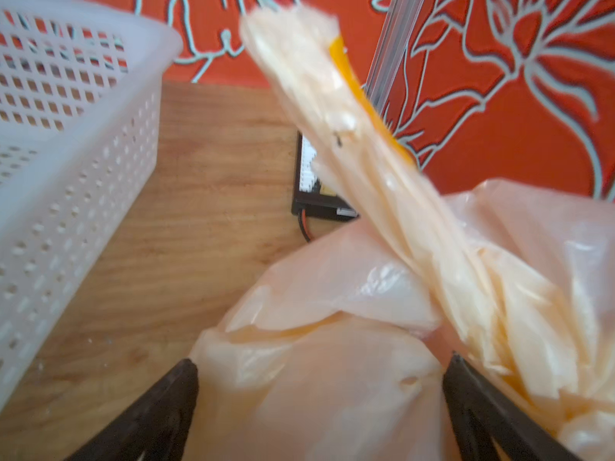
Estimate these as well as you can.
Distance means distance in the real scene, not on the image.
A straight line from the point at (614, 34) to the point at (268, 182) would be 0.30 meters long.
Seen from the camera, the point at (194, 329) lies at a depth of 0.17 meters.
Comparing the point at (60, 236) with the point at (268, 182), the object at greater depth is the point at (268, 182).
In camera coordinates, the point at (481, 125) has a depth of 0.29 meters.
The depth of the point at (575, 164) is 0.21 meters.
